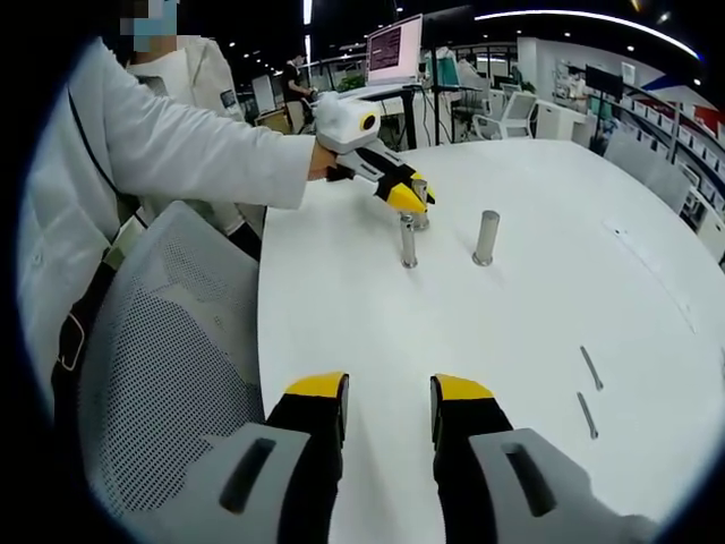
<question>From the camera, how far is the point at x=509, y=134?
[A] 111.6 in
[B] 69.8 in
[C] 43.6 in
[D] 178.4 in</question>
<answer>B</answer>
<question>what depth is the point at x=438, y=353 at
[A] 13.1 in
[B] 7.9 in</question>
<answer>B</answer>
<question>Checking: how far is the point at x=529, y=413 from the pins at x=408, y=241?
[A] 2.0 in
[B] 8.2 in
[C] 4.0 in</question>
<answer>B</answer>
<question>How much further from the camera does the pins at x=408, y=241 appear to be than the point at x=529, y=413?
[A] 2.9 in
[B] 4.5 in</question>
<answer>B</answer>
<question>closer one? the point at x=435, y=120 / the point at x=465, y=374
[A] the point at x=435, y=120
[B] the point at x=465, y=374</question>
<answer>B</answer>
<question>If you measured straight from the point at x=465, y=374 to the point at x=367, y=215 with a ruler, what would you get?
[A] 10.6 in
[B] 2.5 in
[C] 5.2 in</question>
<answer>A</answer>
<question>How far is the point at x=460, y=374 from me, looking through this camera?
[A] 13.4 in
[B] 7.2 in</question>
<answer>B</answer>
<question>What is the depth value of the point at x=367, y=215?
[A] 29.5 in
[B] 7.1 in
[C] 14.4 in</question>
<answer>C</answer>
